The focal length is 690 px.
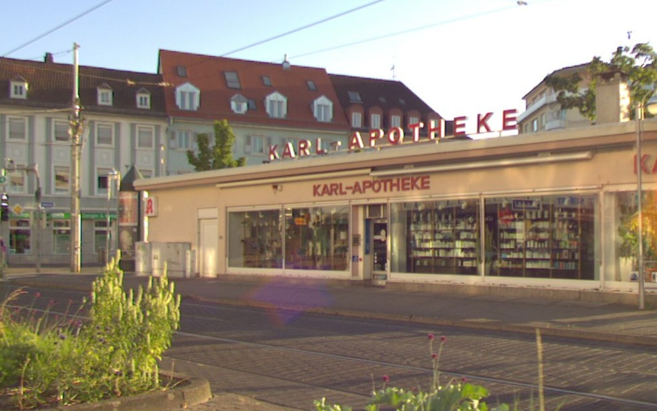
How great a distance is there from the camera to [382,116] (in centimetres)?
6350

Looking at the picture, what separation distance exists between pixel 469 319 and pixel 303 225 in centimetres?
1177

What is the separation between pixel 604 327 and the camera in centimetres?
1175

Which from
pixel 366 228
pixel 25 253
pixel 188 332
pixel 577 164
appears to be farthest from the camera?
pixel 25 253

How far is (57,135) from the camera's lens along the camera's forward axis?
5374 centimetres

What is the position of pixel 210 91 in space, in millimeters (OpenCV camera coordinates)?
(-9803, -9278, 59851)

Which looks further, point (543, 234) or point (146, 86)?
point (146, 86)

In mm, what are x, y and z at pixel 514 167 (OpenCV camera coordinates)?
(4782, -961, 17276)

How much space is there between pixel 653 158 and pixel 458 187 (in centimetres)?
532

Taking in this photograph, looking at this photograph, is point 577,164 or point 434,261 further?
point 434,261

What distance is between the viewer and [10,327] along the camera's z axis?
8.38m

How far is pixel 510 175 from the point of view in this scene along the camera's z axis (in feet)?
56.9

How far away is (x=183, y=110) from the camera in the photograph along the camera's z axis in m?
57.4

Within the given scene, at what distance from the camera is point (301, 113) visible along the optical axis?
6097 centimetres

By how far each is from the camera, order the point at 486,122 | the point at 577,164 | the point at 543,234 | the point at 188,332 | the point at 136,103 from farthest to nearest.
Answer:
the point at 136,103 → the point at 543,234 → the point at 486,122 → the point at 577,164 → the point at 188,332

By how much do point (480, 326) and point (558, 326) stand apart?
1.33m

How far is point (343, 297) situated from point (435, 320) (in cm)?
646

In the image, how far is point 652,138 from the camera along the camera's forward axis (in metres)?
14.5

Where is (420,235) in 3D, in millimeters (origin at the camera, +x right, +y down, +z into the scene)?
(6976, 2193, 51049)

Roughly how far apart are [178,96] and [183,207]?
101 ft

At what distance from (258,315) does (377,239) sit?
7.56m

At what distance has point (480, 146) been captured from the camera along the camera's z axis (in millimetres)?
17534

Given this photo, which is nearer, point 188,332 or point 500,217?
point 188,332
